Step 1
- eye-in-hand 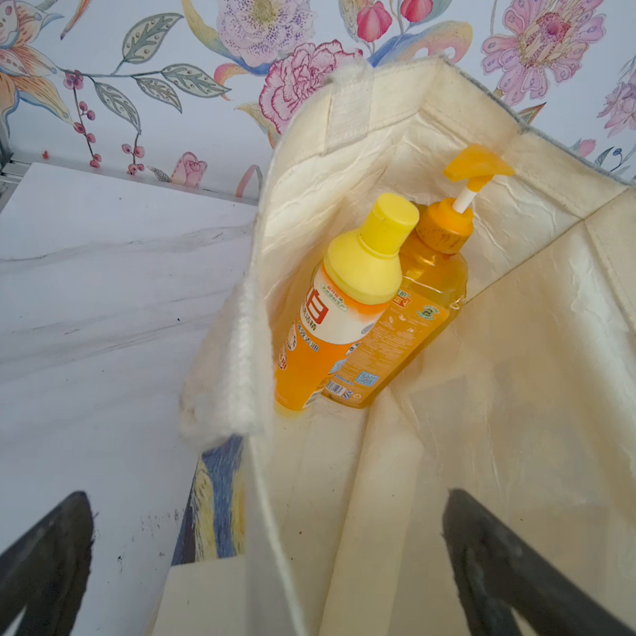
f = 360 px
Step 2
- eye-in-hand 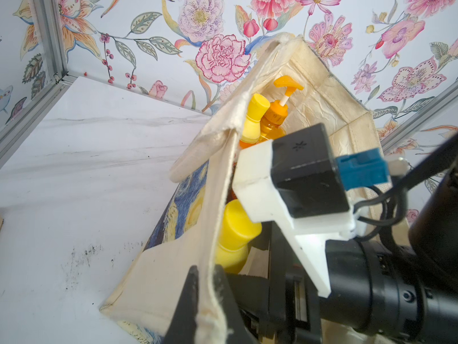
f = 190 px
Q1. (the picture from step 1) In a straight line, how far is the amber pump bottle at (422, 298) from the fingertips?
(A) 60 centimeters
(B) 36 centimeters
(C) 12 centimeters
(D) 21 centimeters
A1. (D) 21 centimeters

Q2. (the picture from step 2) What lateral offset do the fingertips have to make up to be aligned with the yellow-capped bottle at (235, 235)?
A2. Right 2 centimeters

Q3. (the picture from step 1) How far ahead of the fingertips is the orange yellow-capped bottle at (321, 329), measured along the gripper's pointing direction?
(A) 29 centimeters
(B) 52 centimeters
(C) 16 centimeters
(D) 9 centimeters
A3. (C) 16 centimeters

